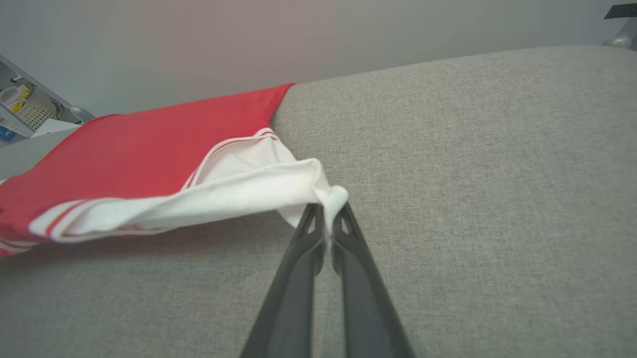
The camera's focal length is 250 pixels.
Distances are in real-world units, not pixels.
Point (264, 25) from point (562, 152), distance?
41.7 cm
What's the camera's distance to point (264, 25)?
39.7 cm
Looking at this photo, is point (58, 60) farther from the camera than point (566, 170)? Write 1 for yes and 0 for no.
1
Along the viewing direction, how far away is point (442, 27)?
37.2 cm
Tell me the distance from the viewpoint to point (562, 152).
16.6 cm
